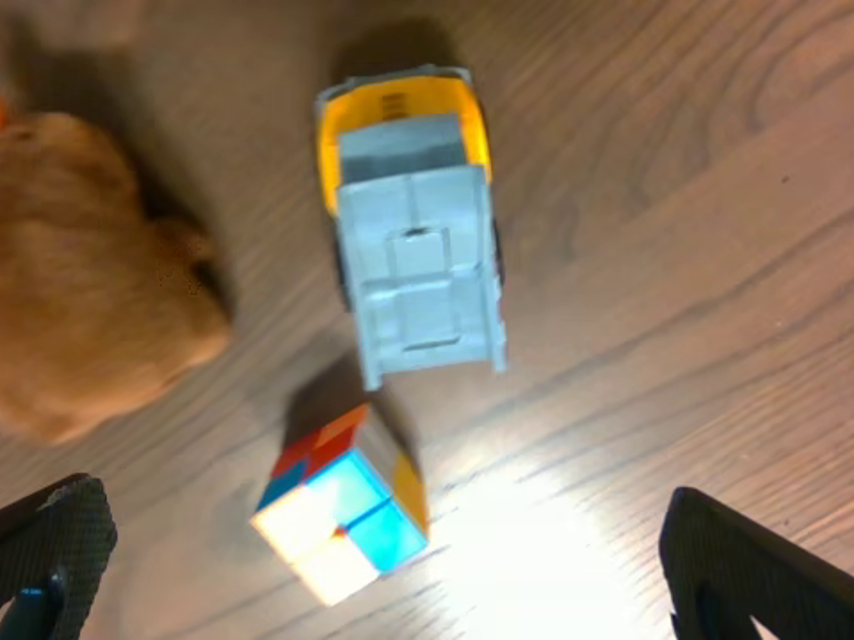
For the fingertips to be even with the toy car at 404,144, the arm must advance 10.5 cm.
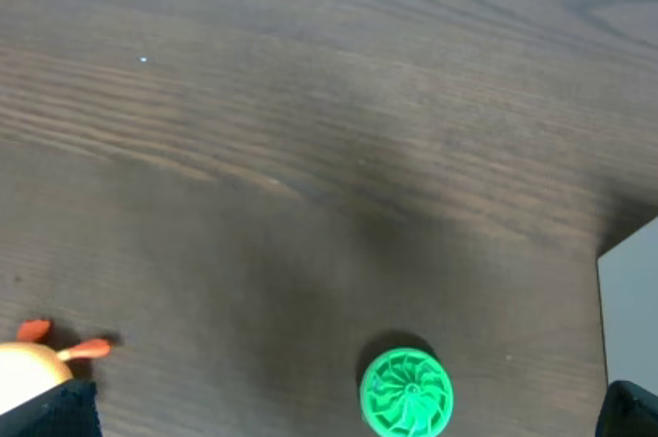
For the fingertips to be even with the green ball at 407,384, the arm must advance 14.9 cm.
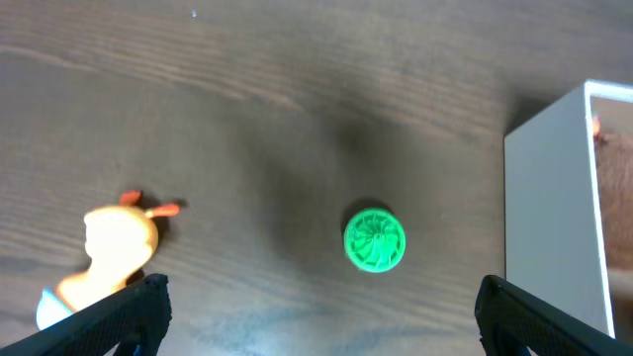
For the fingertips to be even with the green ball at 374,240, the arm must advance 14.6 cm.
